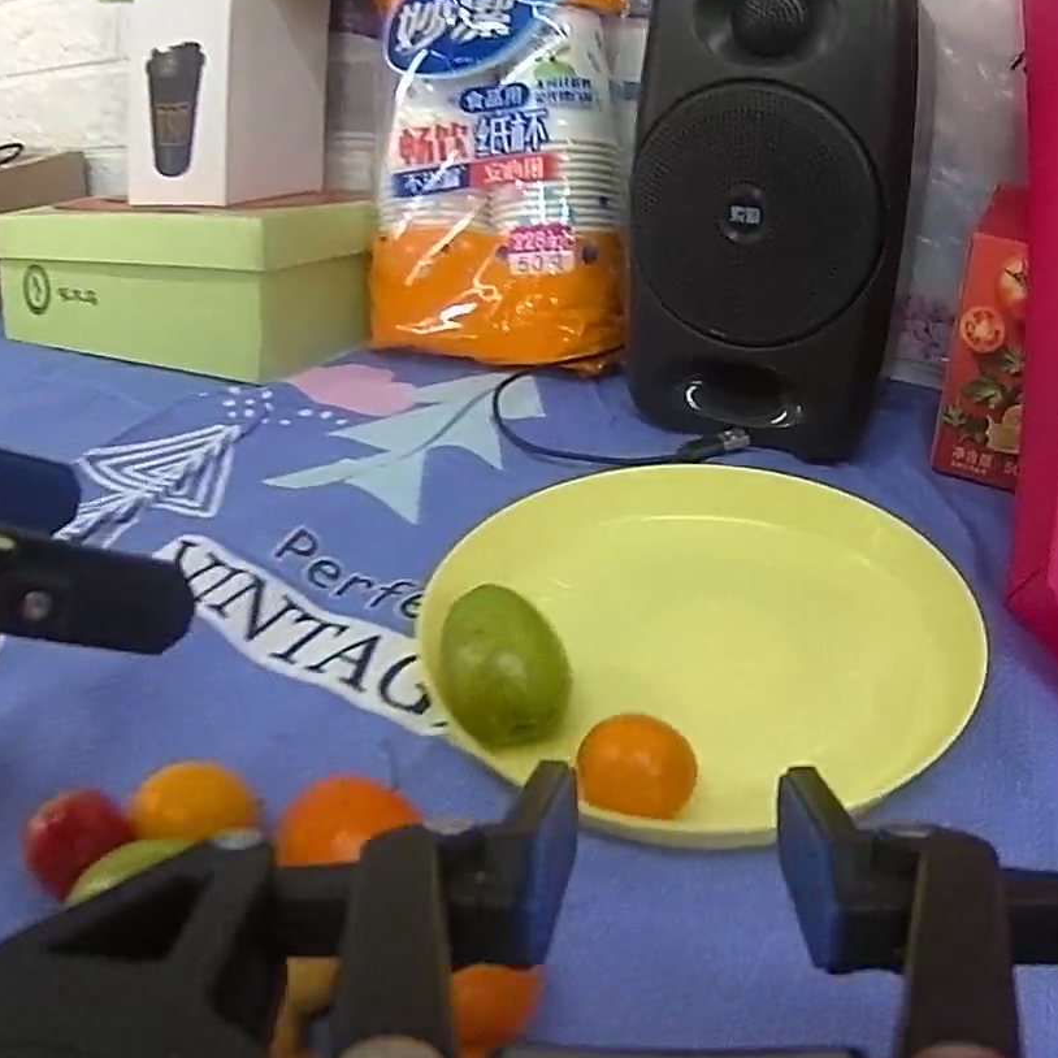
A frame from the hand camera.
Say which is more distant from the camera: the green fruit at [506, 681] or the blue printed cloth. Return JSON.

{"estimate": "blue printed cloth"}

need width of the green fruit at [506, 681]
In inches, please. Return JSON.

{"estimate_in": 1.5}

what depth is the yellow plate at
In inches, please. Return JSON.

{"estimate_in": 13.3}

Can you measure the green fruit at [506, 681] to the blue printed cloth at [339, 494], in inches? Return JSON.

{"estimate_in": 6.2}

